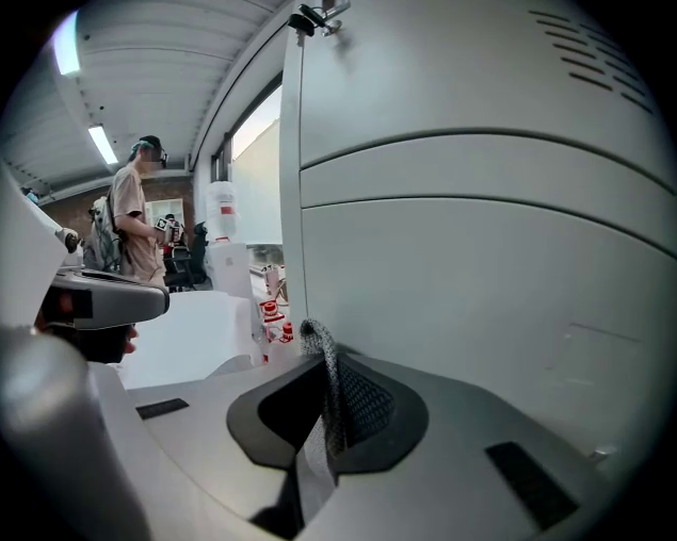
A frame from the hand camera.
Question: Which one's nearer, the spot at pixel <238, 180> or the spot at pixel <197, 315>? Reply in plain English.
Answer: Comparing the spot at pixel <238, 180> with the spot at pixel <197, 315>, the nearer to the camera is the spot at pixel <197, 315>.

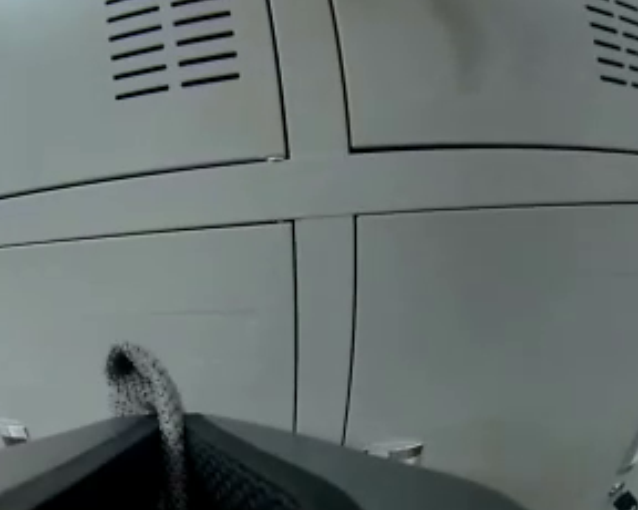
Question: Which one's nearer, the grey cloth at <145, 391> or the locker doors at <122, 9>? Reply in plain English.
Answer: Comparing the grey cloth at <145, 391> with the locker doors at <122, 9>, the nearer to the camera is the grey cloth.

